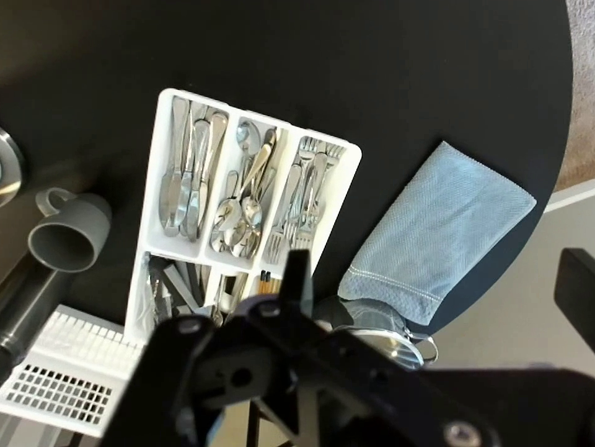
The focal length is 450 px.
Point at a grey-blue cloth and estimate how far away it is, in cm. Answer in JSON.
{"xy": [458, 207], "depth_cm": 77.9}
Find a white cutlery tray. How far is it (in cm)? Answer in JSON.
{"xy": [160, 246], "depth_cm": 74.5}
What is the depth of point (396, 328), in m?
0.857
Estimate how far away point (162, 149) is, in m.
0.670
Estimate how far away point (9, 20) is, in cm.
57.7
